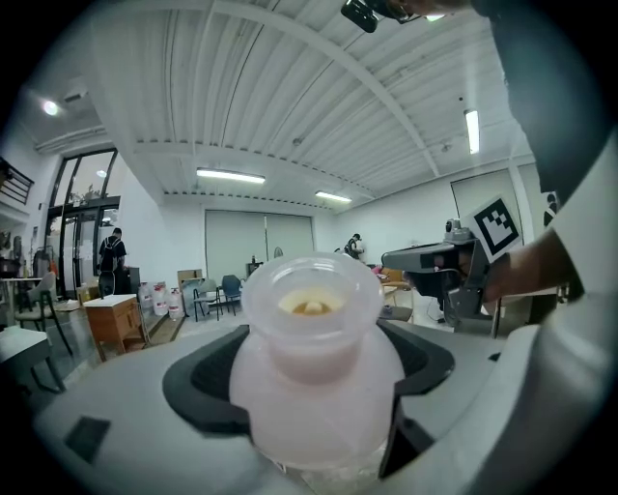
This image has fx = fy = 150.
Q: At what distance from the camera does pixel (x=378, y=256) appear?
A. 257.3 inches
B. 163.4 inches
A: B.
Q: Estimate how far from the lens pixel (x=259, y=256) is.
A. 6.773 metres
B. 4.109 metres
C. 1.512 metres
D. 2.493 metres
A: B.
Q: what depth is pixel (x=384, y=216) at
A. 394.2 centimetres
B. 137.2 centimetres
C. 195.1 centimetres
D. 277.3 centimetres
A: A.
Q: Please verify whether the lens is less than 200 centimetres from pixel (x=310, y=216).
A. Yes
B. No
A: B.
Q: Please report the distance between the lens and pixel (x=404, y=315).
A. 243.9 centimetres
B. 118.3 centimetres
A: B.
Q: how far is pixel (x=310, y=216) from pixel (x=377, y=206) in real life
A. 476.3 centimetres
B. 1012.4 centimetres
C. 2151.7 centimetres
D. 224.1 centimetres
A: D.
